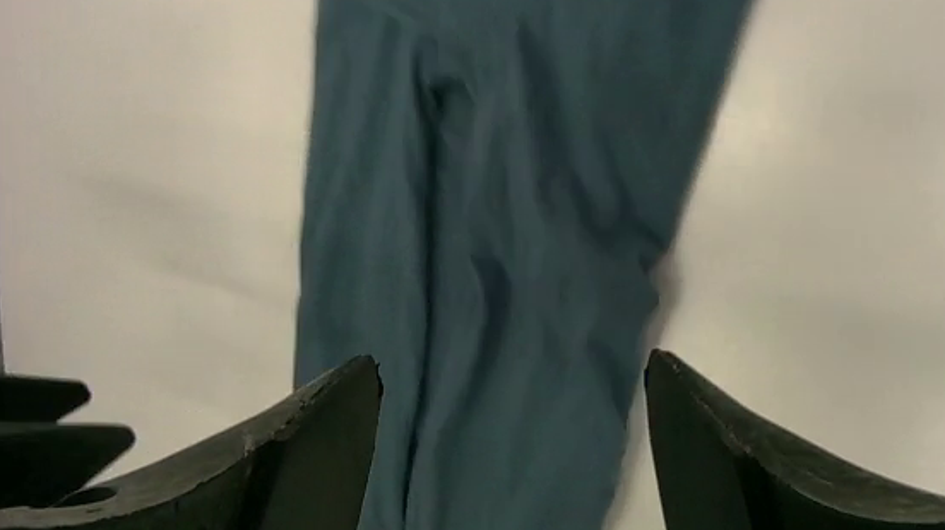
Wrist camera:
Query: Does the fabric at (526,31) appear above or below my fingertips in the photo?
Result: above
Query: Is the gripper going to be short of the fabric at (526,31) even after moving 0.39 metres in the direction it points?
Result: no
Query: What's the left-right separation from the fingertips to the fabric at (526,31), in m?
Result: 0.002 to the right
